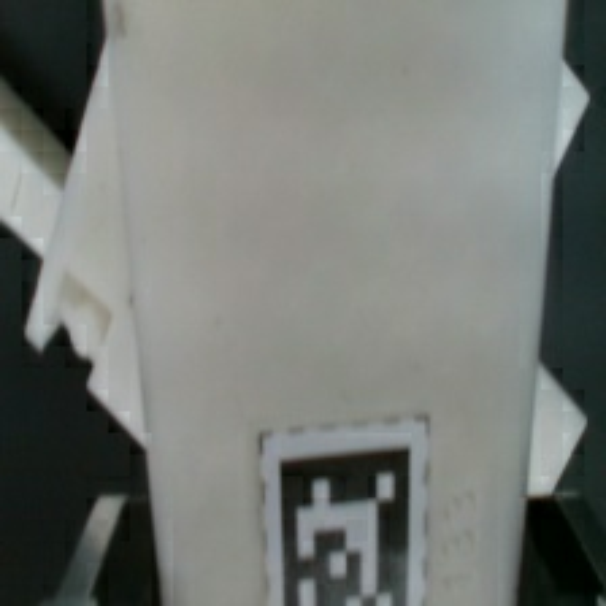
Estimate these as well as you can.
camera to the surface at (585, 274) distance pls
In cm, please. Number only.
25
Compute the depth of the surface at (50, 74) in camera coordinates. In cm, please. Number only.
21
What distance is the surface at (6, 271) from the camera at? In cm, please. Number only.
22
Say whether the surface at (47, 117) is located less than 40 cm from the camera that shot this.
yes
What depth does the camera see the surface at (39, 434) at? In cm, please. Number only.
24
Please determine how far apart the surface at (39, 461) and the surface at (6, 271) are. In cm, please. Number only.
6
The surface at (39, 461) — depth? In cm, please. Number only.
24
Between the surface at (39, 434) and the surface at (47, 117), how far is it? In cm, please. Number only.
10
